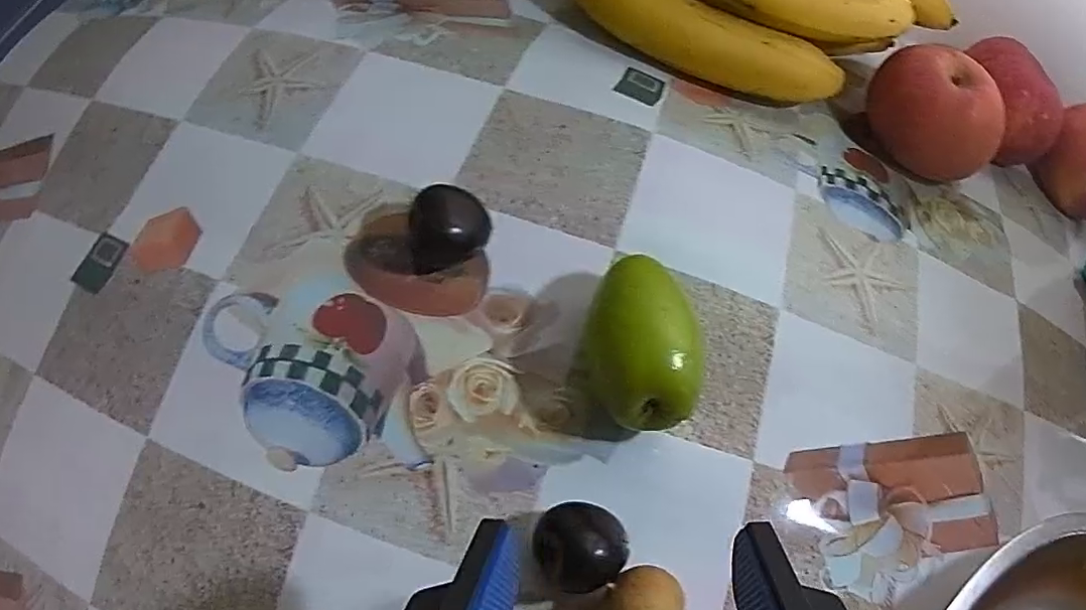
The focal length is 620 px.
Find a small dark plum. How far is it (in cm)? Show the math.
Position in the image: (583, 547)
Endpoints: (539, 566), (621, 525)
Size in pixels = √((621 - 539)² + (566 - 525)²) = 92 px
Physical size ≈ 2.6 cm
Distance = focal length · physical size / size in pixels = 620 · 2.6 / 92 = 17.5 cm
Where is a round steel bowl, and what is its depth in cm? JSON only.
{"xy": [1075, 584], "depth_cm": 20.9}
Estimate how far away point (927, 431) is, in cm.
22.8
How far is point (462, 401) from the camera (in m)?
0.193
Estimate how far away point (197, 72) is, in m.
0.212
